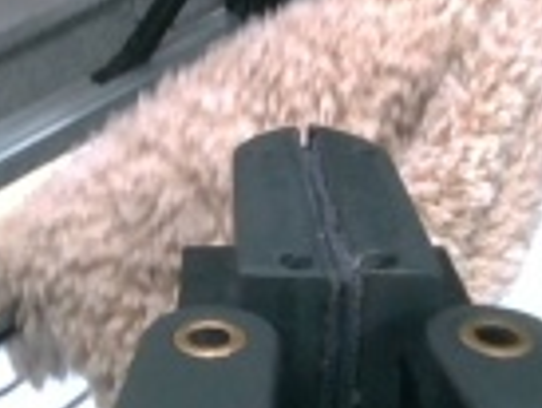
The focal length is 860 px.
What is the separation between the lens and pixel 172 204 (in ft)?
0.399

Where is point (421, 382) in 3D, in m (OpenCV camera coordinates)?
(0.012, 0.015, 0.074)

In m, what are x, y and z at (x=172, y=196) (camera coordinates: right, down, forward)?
(-0.015, -0.001, 0.124)

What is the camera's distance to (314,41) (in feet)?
0.478

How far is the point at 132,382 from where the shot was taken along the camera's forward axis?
65mm

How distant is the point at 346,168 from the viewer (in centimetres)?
10.0

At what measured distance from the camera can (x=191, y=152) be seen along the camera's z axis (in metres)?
0.123

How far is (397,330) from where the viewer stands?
81 millimetres

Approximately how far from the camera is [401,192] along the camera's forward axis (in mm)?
95

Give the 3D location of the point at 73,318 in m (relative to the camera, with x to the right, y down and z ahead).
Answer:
(-0.027, 0.015, 0.116)

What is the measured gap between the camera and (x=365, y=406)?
0.082 meters

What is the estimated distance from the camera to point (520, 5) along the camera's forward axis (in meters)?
0.158
